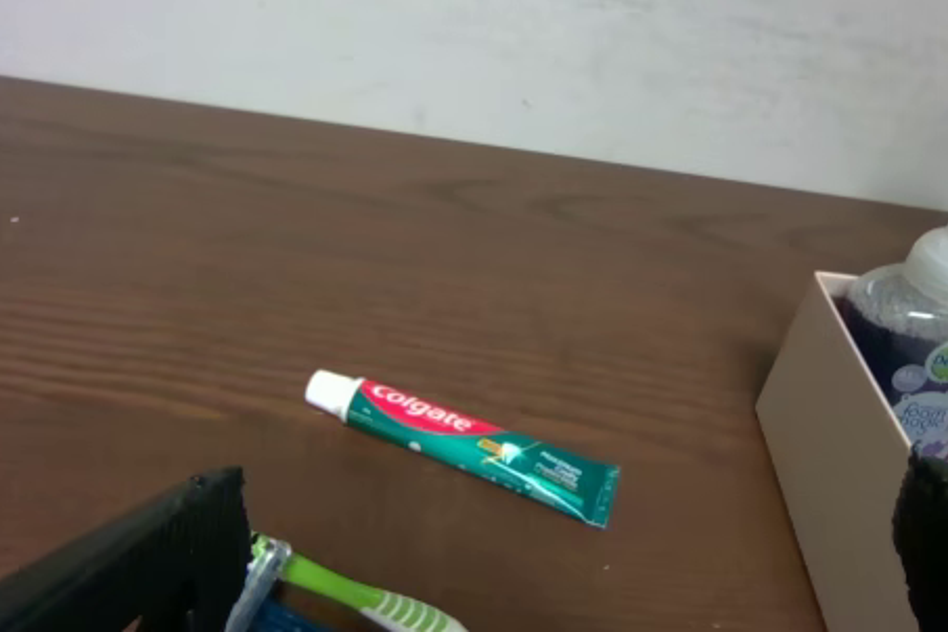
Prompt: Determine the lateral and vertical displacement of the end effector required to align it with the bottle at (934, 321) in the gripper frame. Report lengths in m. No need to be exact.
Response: The alignment correction needed for the bottle at (934, 321) in the gripper's frame is 0.16 m to the right and 0.08 m down.

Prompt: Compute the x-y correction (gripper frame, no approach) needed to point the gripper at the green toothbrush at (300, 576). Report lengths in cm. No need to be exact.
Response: The sideways and vertical offset from the gripper's axis to the green toothbrush at (300, 576) is 9 cm to the left and 14 cm down.

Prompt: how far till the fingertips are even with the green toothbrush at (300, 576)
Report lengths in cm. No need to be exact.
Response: 10 cm along the approach axis.

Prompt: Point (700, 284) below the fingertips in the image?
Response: No.

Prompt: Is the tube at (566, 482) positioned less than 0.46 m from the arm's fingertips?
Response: yes

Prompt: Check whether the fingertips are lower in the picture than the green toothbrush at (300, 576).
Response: No.

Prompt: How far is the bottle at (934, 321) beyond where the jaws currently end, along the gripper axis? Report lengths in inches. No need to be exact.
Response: 7 in forward.

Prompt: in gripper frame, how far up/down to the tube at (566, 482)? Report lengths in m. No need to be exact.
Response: The TCP, moving up or down in gripper coordinates to center on the tube at (566, 482), needs to go 0.15 m down.

